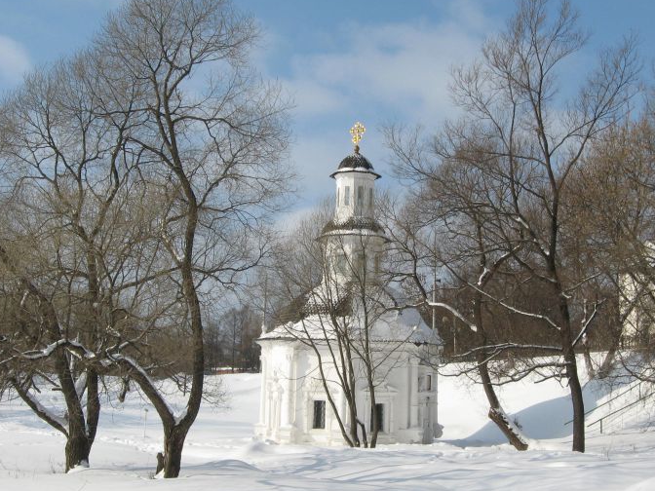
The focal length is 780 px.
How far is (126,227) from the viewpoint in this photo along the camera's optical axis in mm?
13519

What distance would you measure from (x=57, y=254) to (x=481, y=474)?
26.1 ft

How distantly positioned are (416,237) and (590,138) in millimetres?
5142

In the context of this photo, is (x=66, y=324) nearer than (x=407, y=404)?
Yes

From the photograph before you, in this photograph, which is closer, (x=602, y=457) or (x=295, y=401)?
(x=602, y=457)

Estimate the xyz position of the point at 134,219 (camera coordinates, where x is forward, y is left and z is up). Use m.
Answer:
(13.58, 3.34, 0.45)

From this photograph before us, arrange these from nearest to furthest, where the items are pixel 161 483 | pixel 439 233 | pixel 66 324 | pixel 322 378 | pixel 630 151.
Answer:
pixel 161 483, pixel 66 324, pixel 630 151, pixel 439 233, pixel 322 378

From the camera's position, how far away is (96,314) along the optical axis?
13312 millimetres

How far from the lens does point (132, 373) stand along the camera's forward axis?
42.7 feet

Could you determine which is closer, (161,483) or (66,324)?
(161,483)

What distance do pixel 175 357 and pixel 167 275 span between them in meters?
2.04

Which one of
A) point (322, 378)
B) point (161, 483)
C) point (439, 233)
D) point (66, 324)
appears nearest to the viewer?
point (161, 483)

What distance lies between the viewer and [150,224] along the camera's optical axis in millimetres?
13483

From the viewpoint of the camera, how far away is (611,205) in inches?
660

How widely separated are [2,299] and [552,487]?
977 centimetres

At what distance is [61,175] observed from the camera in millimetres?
15719

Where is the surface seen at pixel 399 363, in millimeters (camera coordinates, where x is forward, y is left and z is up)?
(30988, -2849, -4708)

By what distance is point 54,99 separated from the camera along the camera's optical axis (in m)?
15.4

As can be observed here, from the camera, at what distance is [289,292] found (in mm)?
28366

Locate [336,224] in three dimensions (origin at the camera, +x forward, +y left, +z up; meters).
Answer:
(31.74, -0.38, 0.85)

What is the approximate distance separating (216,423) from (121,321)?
100ft

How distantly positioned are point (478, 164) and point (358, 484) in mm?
9386

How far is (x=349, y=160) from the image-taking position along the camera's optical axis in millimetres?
33484
